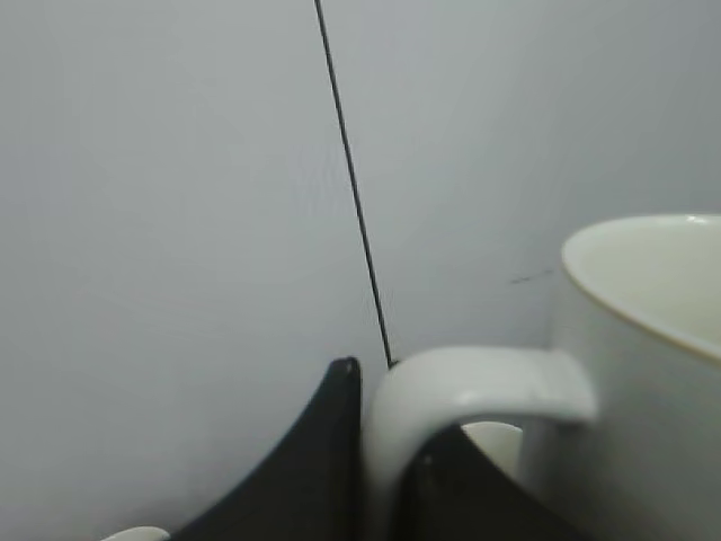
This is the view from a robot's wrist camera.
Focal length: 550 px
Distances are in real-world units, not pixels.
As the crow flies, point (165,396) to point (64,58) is 0.260 metres.
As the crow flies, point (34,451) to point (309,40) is 0.379 metres.
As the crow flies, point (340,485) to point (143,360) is 0.405 metres.
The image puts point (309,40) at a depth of 0.408 metres.
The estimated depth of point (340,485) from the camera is 0.073 metres.
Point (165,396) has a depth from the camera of 0.449 metres.
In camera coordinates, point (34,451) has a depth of 0.435 metres.
